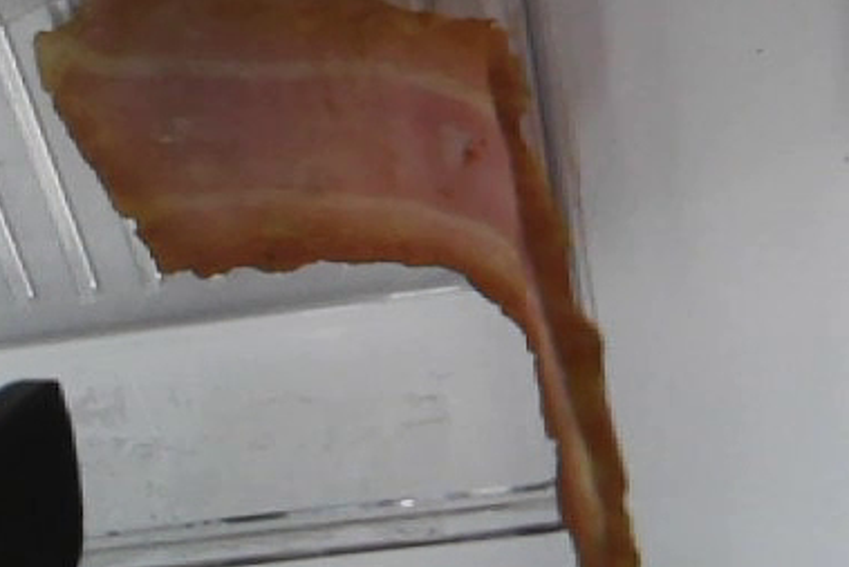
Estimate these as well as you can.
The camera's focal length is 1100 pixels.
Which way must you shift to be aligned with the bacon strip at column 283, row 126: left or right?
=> left
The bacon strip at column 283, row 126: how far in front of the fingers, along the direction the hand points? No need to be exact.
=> 0.06 m
